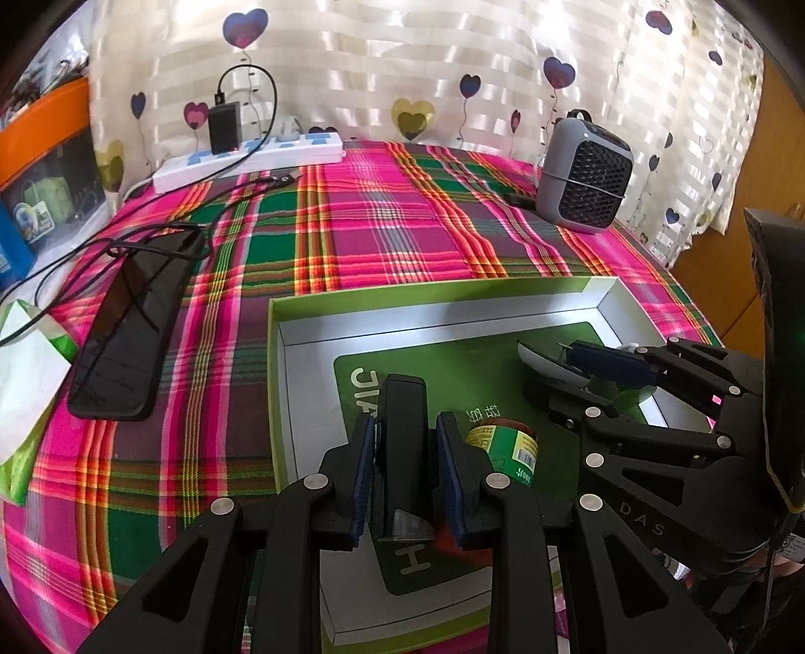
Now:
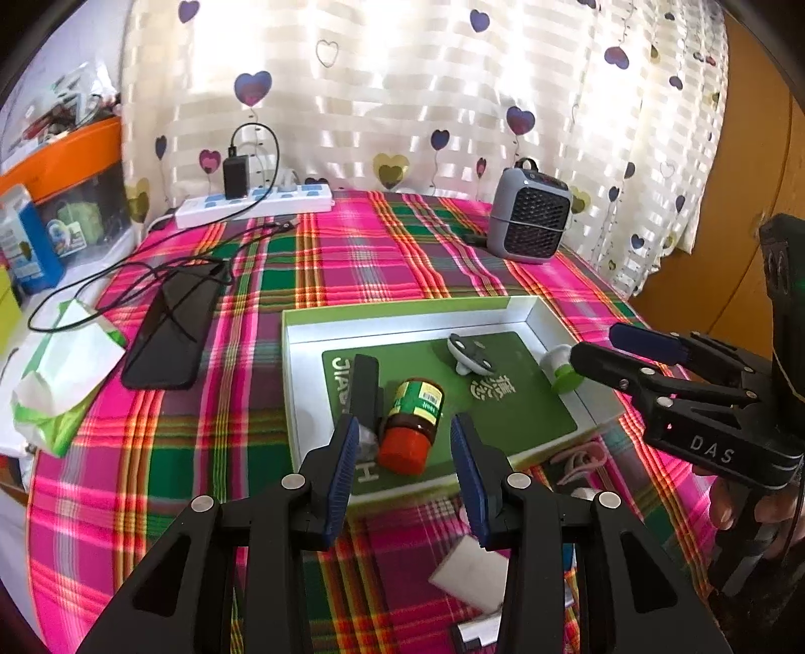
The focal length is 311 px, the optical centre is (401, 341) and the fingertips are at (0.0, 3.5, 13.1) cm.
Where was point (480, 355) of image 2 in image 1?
[566, 358]
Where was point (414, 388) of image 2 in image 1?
[504, 440]
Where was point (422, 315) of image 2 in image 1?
[475, 301]
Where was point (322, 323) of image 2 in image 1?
[331, 316]
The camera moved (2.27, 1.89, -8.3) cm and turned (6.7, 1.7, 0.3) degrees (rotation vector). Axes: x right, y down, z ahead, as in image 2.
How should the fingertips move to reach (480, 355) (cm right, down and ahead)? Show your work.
Match in image 1: (566, 358)
Lens distortion: too large to triangulate
Estimated depth ≈ 23.6 cm
Right of the camera = (x − centre x) × depth ÷ focal length = (480 − 401) × 23.6 ÷ 311 = 6.0 cm
Down from the camera = (y − centre y) × depth ÷ focal length = (355 − 341) × 23.6 ÷ 311 = 1.1 cm
From the fingertips = (right, down, depth) − fingertips = (6.0, 1.1, 23.6) − (0.0, 3.5, 13.1) = (6.0, -2.4, 10.5) cm
Between the fingers? no
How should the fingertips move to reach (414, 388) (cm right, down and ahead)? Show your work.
Match in image 1: (504, 440)
Lens distortion: small
With the camera's turn undone = (504, 440) rotated by (-6.7, -1.7, -0.3) degrees = (499, 480)
Shift in y = 480 − 388 = 92 px
Pixels from centre = 480 − 341 = 139 px
Depth = (focal length × move down − pixels from centre × move ahead) ÷ shift = (311 × 1.89 − 139 × (-8.3)) ÷ 92 = (587.79 − (-1153.7)) ÷ 92 = 1741.49 ÷ 92 = 18.9 cm
Right of the camera = (x − centre x) × depth ÷ focal length = (414 − 401) × 18.9 ÷ 311 = 0.8 cm
Down from the camera = (y − centre y) × depth ÷ focal length = (388 − 341) × 18.9 ÷ 311 = 2.9 cm
From the fingertips = (right, down, depth) − fingertips = (0.8, 2.9, 18.9) − (0.0, 3.5, 13.1) = (0.8, -0.6, 5.8) cm
Between the fingers? no
